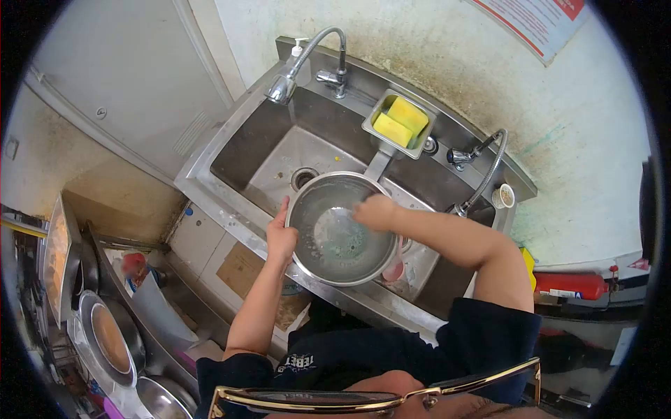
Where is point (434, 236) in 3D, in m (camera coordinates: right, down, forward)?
(0.181, 0.042, 0.332)

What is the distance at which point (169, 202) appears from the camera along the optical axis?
3.711 ft

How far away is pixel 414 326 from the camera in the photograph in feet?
1.574

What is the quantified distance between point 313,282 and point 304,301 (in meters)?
0.891

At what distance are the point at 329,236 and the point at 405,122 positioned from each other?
14.47 inches

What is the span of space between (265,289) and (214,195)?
0.333 m

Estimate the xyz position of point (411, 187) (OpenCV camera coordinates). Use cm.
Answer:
(31.9, -9.0, 77.4)

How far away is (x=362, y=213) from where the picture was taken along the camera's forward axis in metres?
0.454

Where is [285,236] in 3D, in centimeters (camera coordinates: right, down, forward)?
(-7.8, 4.7, 39.3)

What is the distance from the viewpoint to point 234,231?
0.508 metres

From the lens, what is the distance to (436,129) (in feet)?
1.883

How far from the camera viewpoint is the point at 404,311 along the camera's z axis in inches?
19.31

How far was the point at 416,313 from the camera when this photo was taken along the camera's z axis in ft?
1.607

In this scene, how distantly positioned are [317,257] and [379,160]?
31.1cm

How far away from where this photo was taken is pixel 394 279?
0.763 meters

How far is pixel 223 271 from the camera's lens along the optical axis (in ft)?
4.098

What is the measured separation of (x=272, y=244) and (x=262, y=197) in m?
0.503
